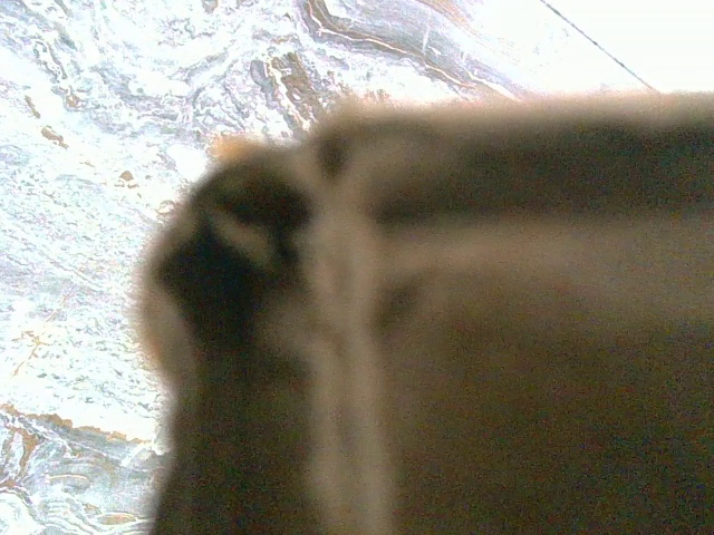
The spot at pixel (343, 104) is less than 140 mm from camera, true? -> No
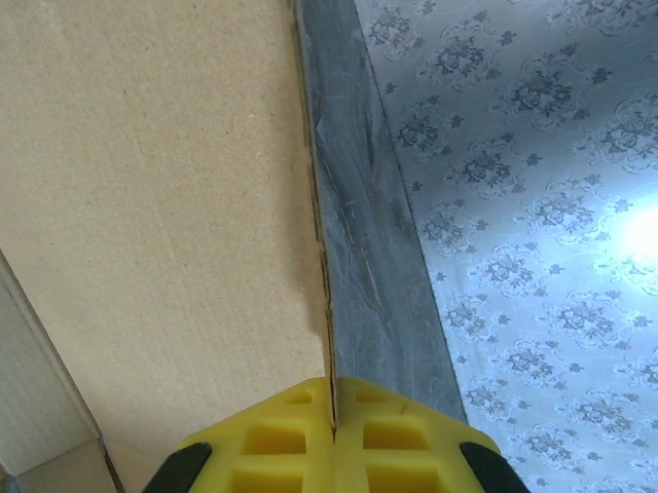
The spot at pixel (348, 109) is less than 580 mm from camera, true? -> Yes
